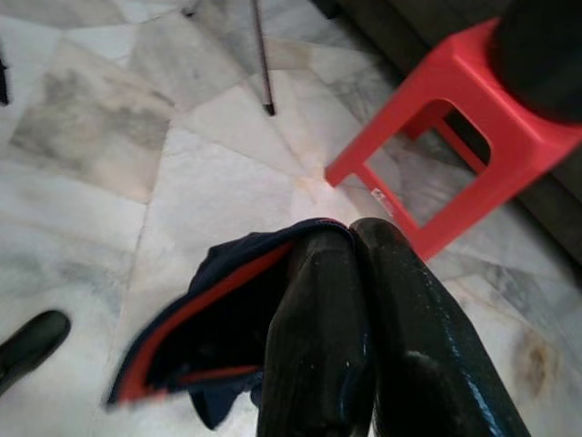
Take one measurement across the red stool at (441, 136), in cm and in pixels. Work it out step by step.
True span ≈ 28.4 cm
Endpoints: (400, 86), (496, 205)
Apparent span = √((496 - 400)² + (205 - 86)²) = 153 px
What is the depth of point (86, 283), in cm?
70.4
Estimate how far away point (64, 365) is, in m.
0.639
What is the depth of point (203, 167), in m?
0.882
